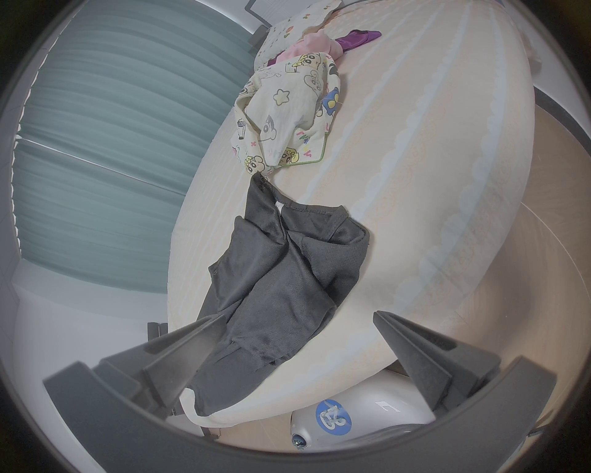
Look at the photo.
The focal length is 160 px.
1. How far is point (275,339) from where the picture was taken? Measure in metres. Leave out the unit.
0.150
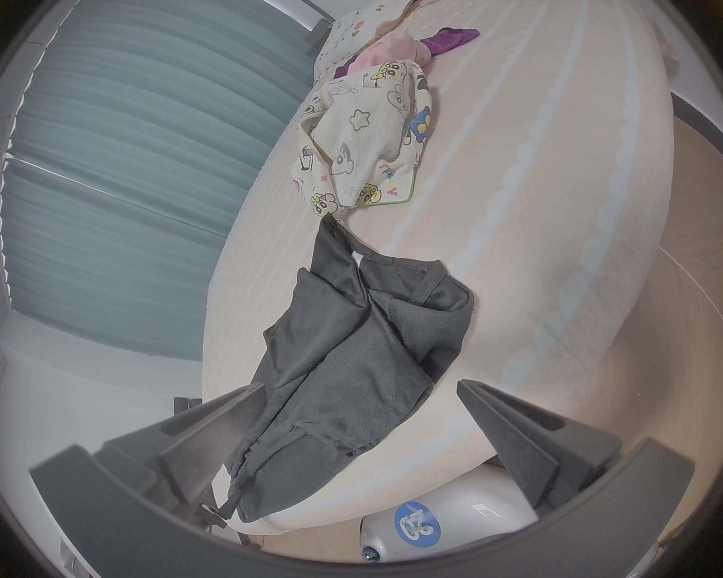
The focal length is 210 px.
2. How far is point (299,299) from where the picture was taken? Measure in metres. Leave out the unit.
0.274
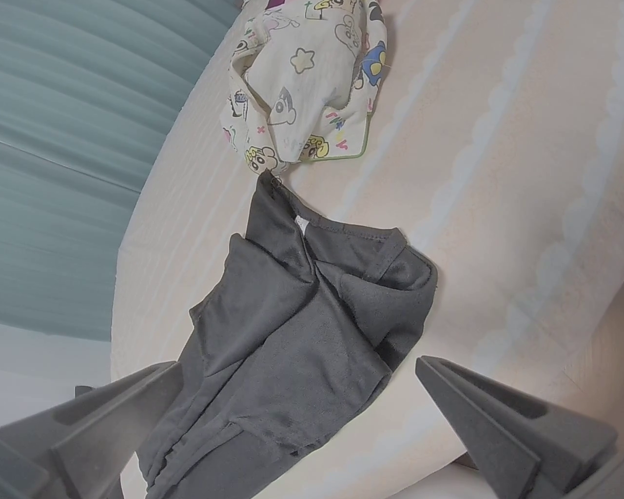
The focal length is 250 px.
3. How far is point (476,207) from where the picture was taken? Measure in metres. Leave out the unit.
0.141
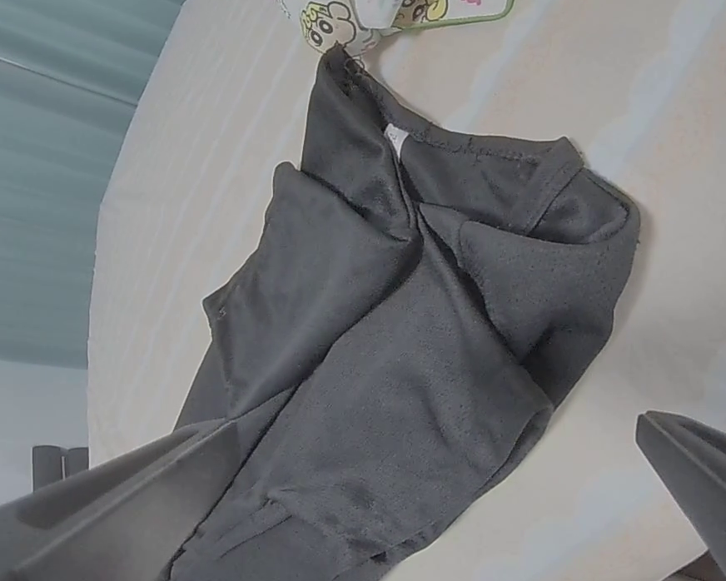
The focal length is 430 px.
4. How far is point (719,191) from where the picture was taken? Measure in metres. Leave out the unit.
0.099
